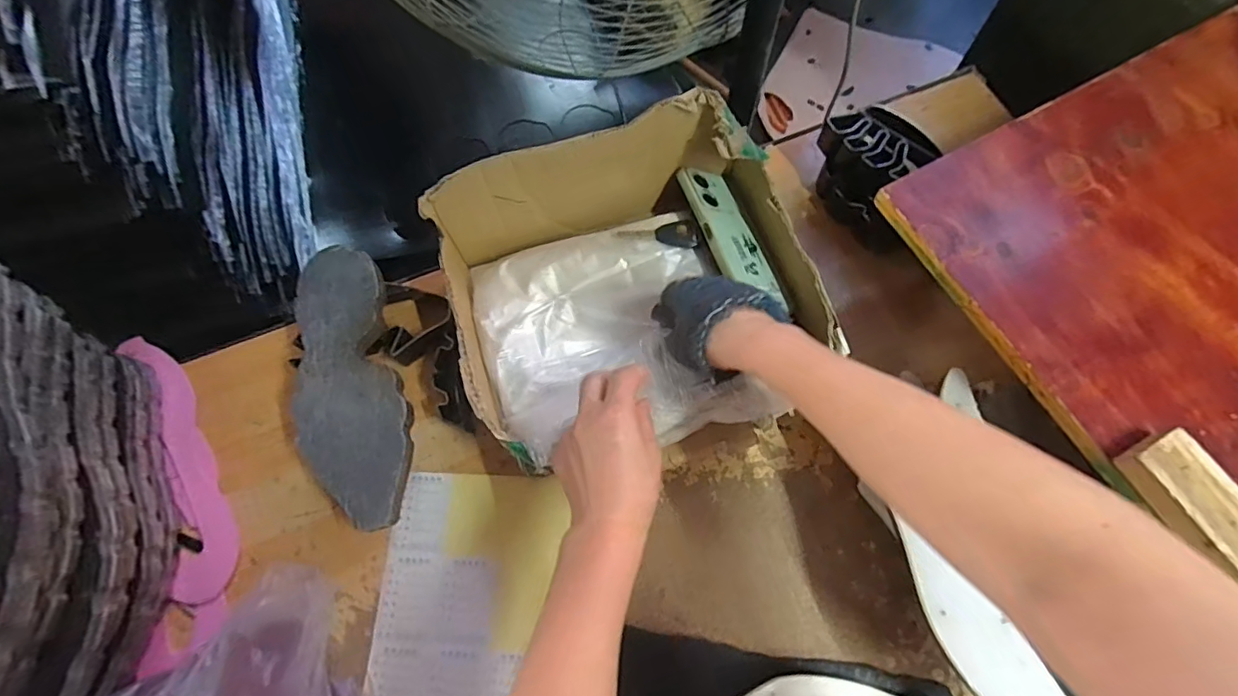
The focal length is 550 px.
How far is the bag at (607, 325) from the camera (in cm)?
48.3
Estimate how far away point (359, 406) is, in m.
0.480
